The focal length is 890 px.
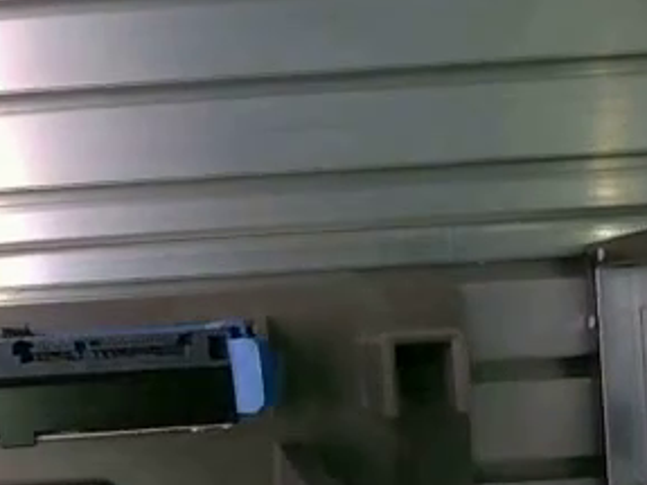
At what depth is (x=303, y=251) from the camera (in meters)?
0.362

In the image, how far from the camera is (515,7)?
0.382 meters

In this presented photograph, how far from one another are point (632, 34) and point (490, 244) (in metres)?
0.102

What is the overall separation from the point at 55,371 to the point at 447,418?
0.652 feet

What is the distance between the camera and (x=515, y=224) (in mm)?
373

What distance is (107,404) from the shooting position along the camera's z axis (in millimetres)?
195

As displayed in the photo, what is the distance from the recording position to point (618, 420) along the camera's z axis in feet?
1.171

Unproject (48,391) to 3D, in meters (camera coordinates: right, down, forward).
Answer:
(-0.062, 0.033, 0.193)

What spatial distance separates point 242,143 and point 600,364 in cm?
16.4

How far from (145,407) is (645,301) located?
22.5cm

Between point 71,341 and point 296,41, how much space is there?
0.207m

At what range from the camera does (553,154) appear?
377mm

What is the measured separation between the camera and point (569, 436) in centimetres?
36.5

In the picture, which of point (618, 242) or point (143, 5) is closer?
point (618, 242)

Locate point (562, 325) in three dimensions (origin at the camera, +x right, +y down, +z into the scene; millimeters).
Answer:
(93, 34, 370)

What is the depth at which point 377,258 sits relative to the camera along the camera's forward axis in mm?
365

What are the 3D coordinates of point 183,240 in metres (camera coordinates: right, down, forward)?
(-0.056, -0.001, 0.356)

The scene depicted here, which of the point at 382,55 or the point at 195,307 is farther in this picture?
the point at 382,55

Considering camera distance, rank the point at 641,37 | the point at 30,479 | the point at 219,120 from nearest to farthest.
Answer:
1. the point at 30,479
2. the point at 219,120
3. the point at 641,37

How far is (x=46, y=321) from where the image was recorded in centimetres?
34.0

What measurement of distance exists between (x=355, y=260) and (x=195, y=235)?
6.5 centimetres

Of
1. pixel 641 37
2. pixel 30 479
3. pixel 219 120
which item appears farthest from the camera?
pixel 641 37

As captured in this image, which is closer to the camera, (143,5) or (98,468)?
(98,468)
